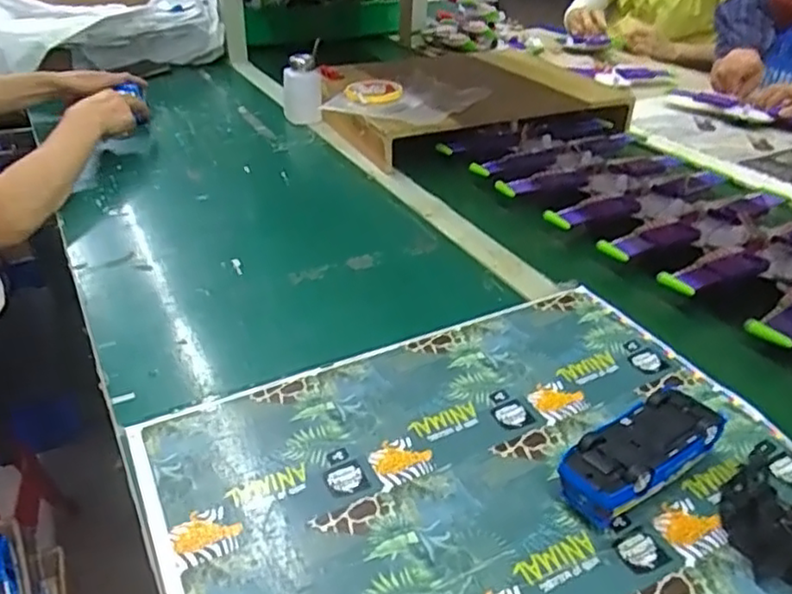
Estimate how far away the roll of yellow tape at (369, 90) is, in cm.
102.9
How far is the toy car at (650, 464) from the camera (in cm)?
47.1
